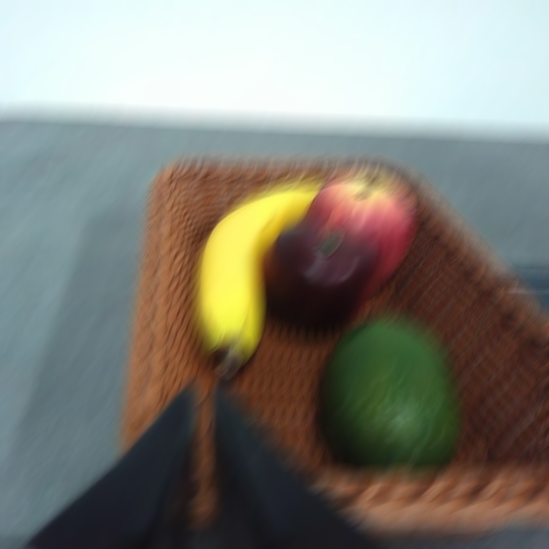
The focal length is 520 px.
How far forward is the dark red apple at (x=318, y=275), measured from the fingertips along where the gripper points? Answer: approximately 150 mm
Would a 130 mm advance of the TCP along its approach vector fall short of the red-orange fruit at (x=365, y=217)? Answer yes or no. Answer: yes
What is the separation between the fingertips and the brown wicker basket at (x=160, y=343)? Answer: approximately 106 mm
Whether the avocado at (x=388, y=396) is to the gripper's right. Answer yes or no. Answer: yes
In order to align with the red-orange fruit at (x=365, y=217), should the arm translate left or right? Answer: right
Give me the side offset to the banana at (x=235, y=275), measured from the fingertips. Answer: 16 mm to the right
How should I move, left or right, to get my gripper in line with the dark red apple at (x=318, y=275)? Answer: right
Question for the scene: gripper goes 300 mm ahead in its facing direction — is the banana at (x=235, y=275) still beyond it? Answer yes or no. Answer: no
